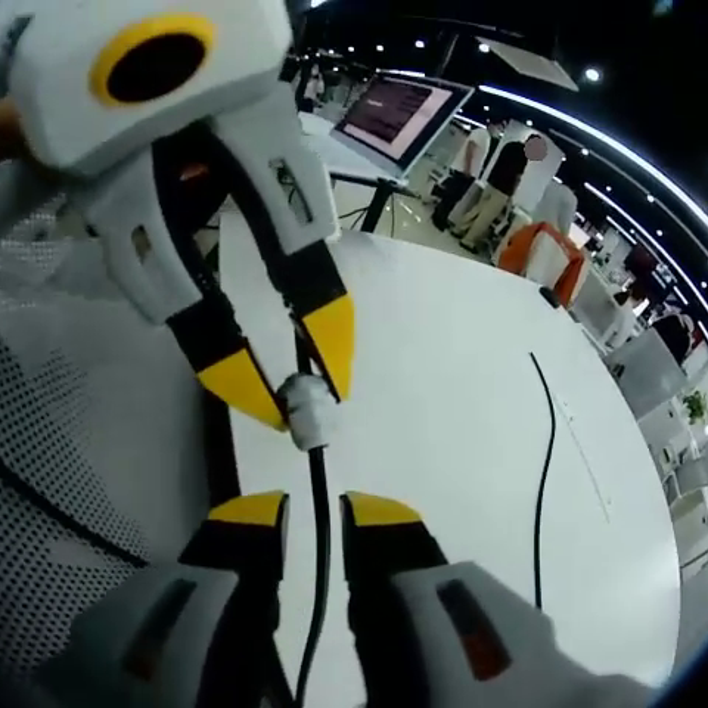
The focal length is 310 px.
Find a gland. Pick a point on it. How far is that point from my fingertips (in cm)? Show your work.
Where the fingertips would meet: at (327, 498), depth ≈ 12.5 cm
Gland: at (306, 407), depth ≈ 12.7 cm
Forward = object depth − fingertip depth = 12.7 − 12.5 = 0.2 cm
Right of the fingertips ≈ -0.9 cm
Down from the fingertips ≈ -4.0 cm
Distance = √(forward² + right² + down²) = √(0.2² + (-0.9)² + (-4.0)²) = 4.1 cm
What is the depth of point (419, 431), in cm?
32.8
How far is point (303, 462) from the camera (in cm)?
26.5
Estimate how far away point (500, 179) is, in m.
2.819
